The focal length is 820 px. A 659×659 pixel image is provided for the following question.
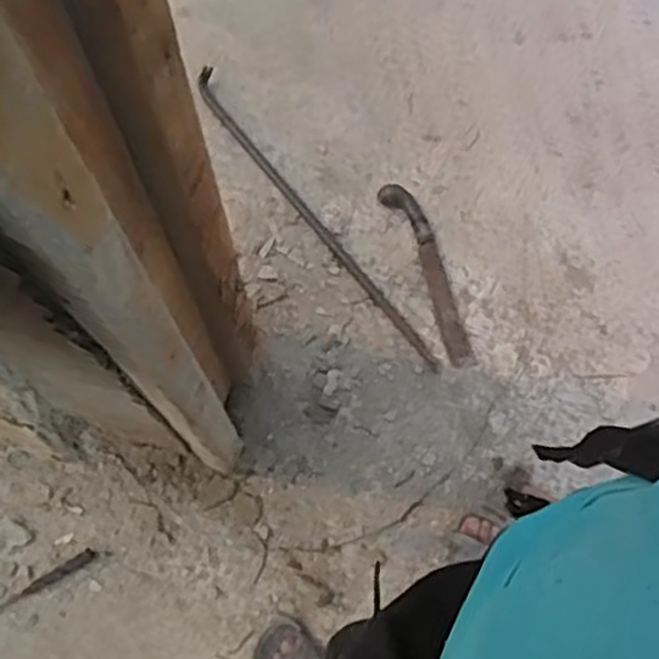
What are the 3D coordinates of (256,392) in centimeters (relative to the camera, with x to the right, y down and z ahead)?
(-12.9, 11.2, 146.9)

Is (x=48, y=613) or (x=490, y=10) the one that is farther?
(x=490, y=10)

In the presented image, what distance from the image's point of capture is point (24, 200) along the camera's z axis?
0.450 metres

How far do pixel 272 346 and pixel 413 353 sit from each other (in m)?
0.260

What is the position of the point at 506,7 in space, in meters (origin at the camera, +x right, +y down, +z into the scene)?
(0.381, -0.693, 1.757)

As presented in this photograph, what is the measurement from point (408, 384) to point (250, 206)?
0.462 metres

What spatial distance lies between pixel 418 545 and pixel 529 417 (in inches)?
12.16

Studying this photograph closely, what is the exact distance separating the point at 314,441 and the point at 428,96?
749 millimetres

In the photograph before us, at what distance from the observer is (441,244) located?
5.154ft

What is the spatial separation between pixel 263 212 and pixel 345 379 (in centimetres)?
36.8

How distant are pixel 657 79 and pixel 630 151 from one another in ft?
0.626

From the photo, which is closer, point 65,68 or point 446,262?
point 65,68

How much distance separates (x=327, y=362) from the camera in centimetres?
150.1

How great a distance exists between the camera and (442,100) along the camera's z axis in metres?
1.686

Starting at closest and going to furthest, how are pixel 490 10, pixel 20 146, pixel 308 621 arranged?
1. pixel 20 146
2. pixel 308 621
3. pixel 490 10

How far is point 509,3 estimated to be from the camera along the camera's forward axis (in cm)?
176.0

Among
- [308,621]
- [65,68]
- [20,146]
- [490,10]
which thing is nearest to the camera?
[20,146]

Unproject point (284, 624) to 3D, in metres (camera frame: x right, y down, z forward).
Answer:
(-0.074, 0.490, 1.374)

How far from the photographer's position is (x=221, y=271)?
3.148ft

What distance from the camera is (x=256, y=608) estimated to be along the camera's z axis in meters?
1.390

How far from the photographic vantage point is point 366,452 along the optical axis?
146.3 centimetres

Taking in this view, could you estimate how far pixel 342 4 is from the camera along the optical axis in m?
1.762

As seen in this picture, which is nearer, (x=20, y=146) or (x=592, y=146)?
(x=20, y=146)
